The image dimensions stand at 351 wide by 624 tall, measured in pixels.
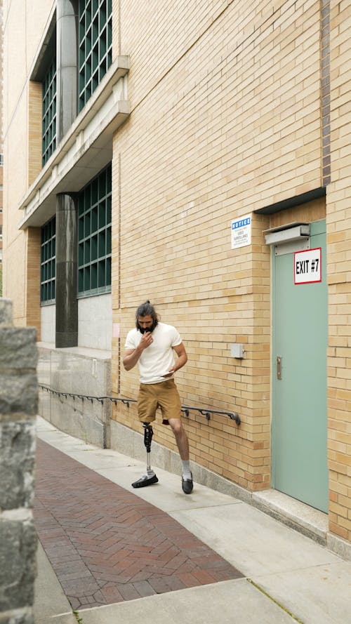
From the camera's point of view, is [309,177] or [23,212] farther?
[23,212]

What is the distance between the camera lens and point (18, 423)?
6.77ft

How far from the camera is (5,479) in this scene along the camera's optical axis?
6.70ft

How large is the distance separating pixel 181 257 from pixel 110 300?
502 cm

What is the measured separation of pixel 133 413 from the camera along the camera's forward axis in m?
8.57

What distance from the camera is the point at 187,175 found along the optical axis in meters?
6.71

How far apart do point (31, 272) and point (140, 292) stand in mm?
12587

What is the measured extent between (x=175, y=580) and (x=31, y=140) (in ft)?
60.0

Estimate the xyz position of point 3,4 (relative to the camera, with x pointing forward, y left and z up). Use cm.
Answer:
(2558, 777, 1392)

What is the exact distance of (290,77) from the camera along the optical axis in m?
4.69

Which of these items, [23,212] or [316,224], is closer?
[316,224]

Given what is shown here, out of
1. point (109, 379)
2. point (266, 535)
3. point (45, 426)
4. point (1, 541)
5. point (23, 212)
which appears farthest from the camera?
point (23, 212)

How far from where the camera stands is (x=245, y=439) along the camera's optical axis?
5.24 metres

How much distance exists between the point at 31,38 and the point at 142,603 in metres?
19.8

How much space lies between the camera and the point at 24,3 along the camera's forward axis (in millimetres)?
20891

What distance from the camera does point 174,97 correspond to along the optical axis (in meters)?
7.11

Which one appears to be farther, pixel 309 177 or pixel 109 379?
pixel 109 379

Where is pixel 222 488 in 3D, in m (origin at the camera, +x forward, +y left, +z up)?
(5.58, -0.47, -1.75)

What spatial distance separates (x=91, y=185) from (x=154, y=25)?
236 inches

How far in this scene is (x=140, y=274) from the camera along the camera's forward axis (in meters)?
8.44

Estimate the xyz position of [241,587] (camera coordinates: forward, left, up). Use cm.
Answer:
(342, -40, -167)

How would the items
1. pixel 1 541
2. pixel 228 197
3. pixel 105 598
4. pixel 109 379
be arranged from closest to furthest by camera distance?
pixel 1 541
pixel 105 598
pixel 228 197
pixel 109 379

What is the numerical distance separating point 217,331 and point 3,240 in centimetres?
2205
